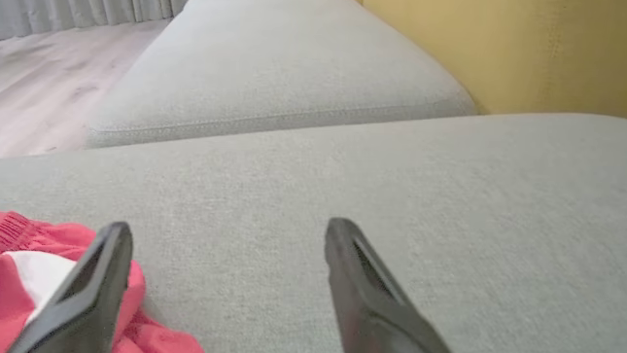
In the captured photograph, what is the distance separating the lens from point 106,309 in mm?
82

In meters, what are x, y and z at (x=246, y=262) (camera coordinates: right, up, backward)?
(-0.039, -0.050, -0.274)

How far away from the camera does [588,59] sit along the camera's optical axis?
60.4cm

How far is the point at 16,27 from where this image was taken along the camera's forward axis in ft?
11.243

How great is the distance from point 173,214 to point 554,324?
0.225 metres

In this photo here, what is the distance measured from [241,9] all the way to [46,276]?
114.4 cm

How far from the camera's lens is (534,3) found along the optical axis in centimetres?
61.2

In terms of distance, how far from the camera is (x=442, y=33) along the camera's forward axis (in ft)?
2.850

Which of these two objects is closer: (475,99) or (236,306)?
(236,306)

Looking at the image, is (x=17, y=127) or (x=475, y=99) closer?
(x=475, y=99)

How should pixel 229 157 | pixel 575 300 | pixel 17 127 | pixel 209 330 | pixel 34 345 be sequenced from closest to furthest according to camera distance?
pixel 34 345 < pixel 209 330 < pixel 575 300 < pixel 229 157 < pixel 17 127

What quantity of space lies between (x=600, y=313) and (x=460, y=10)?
63.7cm

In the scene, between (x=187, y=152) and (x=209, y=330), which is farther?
(x=187, y=152)

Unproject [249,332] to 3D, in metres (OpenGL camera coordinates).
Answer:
(-0.031, -0.076, -0.231)

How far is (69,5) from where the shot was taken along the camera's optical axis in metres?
3.432

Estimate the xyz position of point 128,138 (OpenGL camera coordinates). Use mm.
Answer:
(-249, 53, -619)

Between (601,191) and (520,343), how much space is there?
170 mm

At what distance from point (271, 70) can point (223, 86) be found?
0.079 m

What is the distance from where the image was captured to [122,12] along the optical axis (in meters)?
3.506

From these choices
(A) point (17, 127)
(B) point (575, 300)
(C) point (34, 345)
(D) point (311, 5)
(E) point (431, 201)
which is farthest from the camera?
(A) point (17, 127)

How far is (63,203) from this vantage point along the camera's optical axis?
336mm

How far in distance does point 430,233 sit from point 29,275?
223 millimetres

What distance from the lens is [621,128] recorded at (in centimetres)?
48.4
